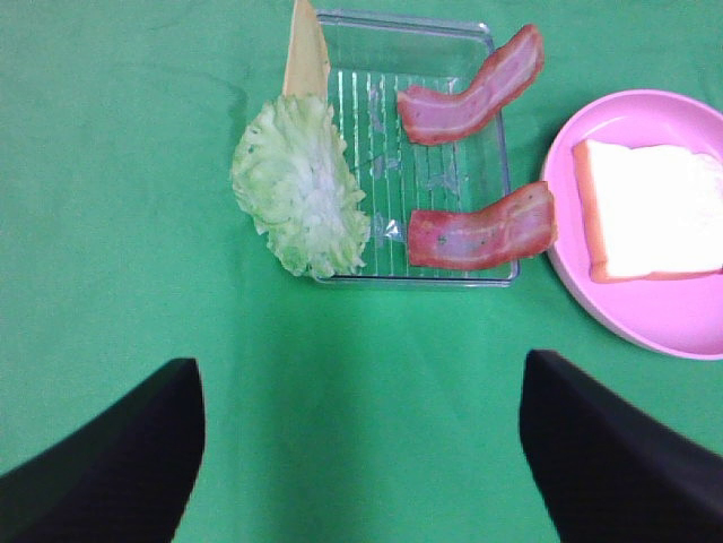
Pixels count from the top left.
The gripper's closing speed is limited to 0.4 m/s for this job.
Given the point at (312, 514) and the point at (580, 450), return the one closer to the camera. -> the point at (580, 450)
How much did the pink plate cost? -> I can't tell from a photo.
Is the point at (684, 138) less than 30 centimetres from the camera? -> no
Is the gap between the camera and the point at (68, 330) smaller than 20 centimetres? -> no
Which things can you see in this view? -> I see lettuce, two bacon-like strips, a clear tray, a flat light-brown piece, a slice of bread, a pink plate and my dark gripper fingers on a green surface.
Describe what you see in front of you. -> A clear ribbed tray sits on a green surface, with two bacon-like strips and a piece of pale green lettuce on it, and a flat light-brown piece sticks out above the lettuce. To the right is a pink plate holding a slice of white bread with a brown crust. The two dark fingers of my gripper show at the bottom of the view.
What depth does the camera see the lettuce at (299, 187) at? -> 33 centimetres
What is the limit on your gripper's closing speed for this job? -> My gripper's closing speed is limited to 0.4 m/s.
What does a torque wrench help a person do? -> It helps tighten a bolt or nut to a set amount of torque.
